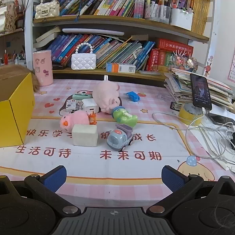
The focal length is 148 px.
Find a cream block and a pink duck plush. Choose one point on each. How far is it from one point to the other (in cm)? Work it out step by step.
Cream block: pixel (84, 135), depth ≈ 30.7 cm
Pink duck plush: pixel (74, 121), depth ≈ 33.1 cm
Offset in the image plane ≈ 4.2 cm
Depth offset = 33.1 - 30.7 = 2.4 cm
Total distance = √(offset in the image plane² + depth offset²) = √(4.2² + 2.4²) = 4.8 cm
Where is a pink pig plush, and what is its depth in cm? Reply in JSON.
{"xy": [106, 98], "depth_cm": 41.1}
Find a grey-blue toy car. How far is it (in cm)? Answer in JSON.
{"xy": [120, 139], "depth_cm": 30.5}
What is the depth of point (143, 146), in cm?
34.3
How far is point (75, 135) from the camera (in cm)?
30.7
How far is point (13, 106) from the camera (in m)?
0.25
